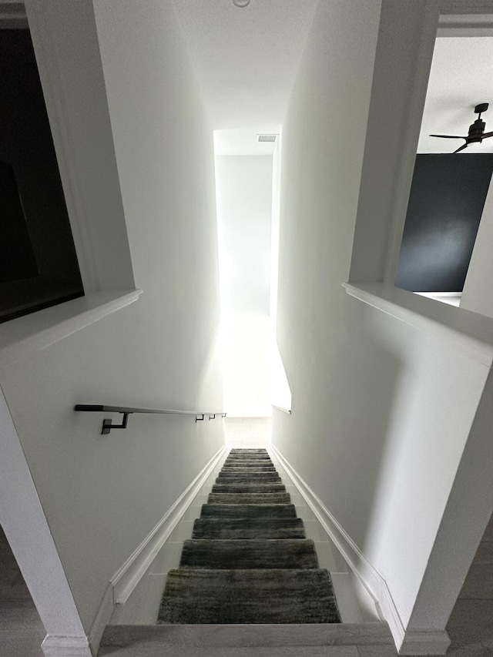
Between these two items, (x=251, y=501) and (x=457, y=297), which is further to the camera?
(x=457, y=297)

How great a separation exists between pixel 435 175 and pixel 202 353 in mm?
5008

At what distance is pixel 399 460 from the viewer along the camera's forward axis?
114 cm

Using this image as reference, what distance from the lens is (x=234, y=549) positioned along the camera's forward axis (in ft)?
5.61

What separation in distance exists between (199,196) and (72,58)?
2309mm

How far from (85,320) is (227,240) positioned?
18.5ft

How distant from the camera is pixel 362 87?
52.2 inches

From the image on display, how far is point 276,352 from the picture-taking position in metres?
5.86

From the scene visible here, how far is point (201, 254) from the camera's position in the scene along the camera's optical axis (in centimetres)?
349

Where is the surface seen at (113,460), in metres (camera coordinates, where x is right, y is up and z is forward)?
(-0.57, -0.57, 1.26)

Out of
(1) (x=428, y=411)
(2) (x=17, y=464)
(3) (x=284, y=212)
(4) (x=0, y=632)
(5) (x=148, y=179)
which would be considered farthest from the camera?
(3) (x=284, y=212)

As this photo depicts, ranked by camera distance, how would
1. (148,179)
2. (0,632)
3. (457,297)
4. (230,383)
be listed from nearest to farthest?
(0,632), (148,179), (457,297), (230,383)

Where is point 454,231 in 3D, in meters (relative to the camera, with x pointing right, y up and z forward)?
(3.68, 1.71, 5.20)

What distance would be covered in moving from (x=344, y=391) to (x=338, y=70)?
1860 millimetres

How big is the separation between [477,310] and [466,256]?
3.90 meters

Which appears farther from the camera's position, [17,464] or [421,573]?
[421,573]

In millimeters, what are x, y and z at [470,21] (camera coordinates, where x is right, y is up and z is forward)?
(931, 1275, 1224)

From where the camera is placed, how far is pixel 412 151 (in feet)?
4.22

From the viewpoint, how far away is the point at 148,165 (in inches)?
64.7

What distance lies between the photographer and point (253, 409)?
8.04 m

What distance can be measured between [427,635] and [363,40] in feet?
7.97

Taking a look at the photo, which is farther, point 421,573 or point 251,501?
point 251,501

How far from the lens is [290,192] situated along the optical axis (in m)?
3.71
